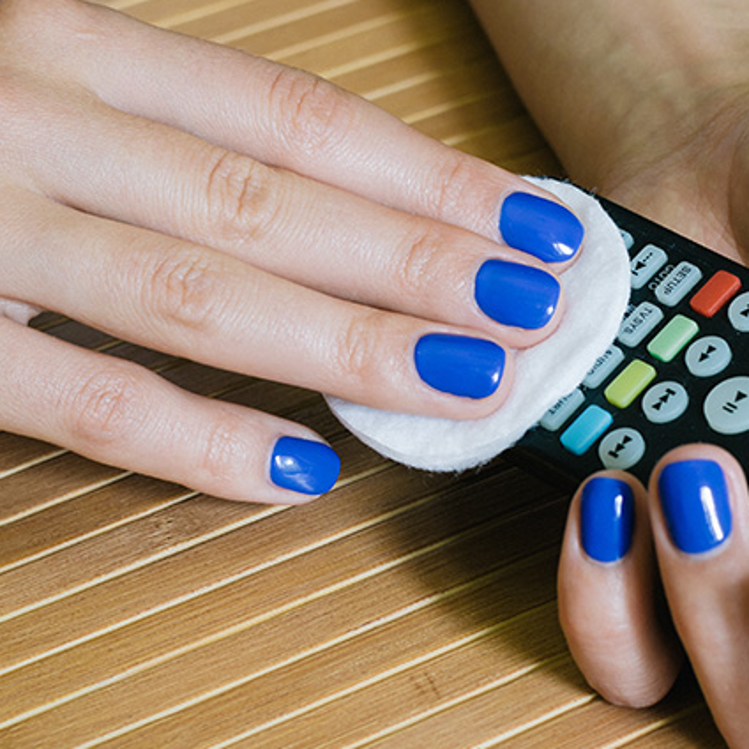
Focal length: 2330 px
1. length the round cleaning pad near (529, 366) please
Roughly is fine.
0.05 m end to end.
2. Distance of the round cleaning pad near (529, 366) from the lens? Roughly is fine.
About 0.40 m from the camera.
